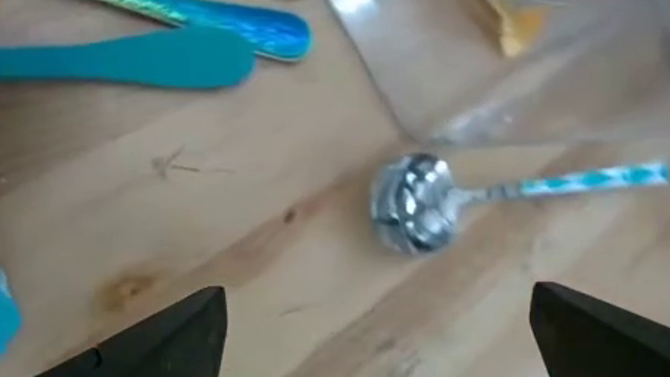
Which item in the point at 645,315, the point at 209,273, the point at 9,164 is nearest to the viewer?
the point at 9,164

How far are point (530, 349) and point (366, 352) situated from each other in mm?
84

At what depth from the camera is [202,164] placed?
15.1 centimetres

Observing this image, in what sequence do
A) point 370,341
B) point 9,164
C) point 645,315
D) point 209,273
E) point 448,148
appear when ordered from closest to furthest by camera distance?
point 9,164, point 209,273, point 370,341, point 448,148, point 645,315

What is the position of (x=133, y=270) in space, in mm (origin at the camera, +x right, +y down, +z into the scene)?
(-59, 24, 140)

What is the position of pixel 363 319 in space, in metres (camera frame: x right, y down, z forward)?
(0.010, 0.048, 0.173)

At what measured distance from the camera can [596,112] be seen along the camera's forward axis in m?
0.241

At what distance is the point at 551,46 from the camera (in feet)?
0.755

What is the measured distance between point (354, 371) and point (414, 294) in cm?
3.7

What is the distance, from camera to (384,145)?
18.3 centimetres

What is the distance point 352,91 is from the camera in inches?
7.03

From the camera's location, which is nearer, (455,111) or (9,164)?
(9,164)

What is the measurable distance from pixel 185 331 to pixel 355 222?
0.099 meters

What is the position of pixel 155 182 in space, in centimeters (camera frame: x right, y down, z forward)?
(-5.4, -0.2, 14.5)

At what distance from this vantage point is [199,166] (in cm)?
15.1

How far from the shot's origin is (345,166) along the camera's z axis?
0.572 feet

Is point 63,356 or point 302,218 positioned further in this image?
point 302,218

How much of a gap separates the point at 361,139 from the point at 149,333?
116 mm

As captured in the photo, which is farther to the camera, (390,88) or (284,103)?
(390,88)

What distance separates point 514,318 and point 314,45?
14.0cm

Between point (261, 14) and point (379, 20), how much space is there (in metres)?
0.049

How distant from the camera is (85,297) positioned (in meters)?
0.133

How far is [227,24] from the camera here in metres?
0.157
